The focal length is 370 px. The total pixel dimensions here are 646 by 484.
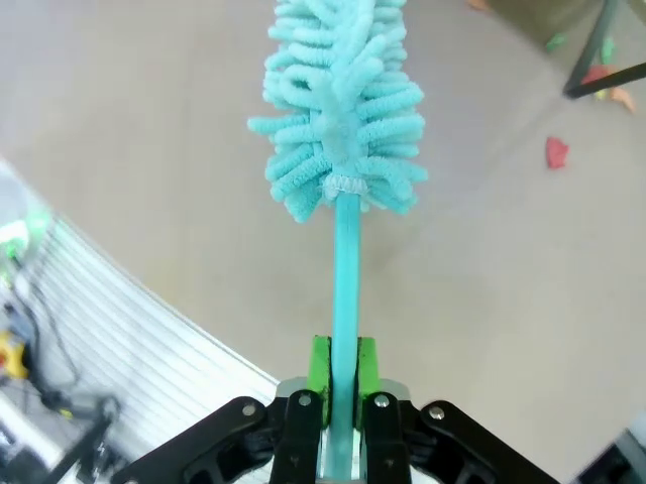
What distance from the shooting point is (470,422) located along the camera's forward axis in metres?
0.091

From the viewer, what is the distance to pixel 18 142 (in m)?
0.318

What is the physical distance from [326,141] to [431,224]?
0.200 metres

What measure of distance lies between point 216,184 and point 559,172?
31.3 centimetres

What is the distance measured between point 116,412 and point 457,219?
661mm

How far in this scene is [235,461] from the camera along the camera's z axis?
9.1 cm

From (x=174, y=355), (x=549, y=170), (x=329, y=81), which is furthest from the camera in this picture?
(x=174, y=355)

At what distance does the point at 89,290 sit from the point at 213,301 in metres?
0.329

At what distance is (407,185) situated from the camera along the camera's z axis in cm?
13.2

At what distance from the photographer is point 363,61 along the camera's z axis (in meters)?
0.124

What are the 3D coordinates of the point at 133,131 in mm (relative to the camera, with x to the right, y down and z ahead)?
(-181, -114, 305)

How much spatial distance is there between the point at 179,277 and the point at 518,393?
0.373 metres

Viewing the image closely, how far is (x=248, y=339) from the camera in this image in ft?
1.122

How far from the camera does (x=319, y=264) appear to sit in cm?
31.9

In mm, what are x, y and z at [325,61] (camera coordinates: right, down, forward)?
(1, -74, 129)

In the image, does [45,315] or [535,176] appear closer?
[535,176]

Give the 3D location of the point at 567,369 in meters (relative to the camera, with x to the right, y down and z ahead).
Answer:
(0.271, 0.132, 0.321)

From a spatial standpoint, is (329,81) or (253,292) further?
(253,292)

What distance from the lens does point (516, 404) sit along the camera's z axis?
33.6 centimetres

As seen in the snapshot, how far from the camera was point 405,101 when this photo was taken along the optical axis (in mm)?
126

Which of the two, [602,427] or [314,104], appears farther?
[602,427]

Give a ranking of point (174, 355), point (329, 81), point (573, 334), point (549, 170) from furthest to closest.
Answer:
point (174, 355), point (573, 334), point (549, 170), point (329, 81)

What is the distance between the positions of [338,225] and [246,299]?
22.5 cm
